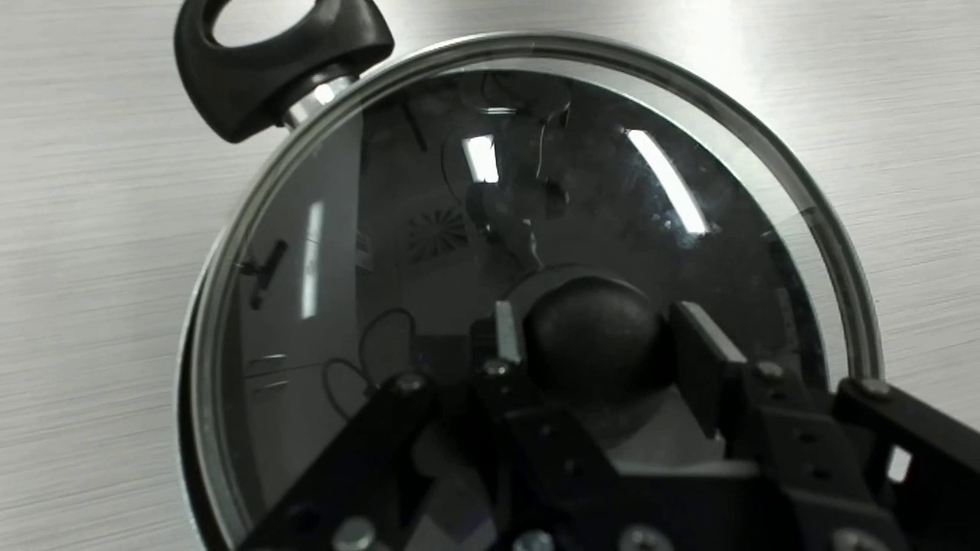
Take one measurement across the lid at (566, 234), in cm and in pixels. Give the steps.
Physical span ≈ 23.2 cm
Endpoints: (196, 330), (806, 172)
Span in the image = √((806 - 196)² + (330 - 172)²) = 630 px
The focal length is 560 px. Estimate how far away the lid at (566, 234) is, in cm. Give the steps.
Depth = focal length · physical span / span in the image = 560 · 23.2 / 630 = 20.6 cm
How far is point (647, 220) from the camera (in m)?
0.229
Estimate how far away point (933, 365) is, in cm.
35.9
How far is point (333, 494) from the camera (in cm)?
8.8
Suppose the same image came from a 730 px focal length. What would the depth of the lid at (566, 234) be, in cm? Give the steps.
Depth = focal length · physical span / span in the image = 730 · 23.2 / 630 = 26.9 cm
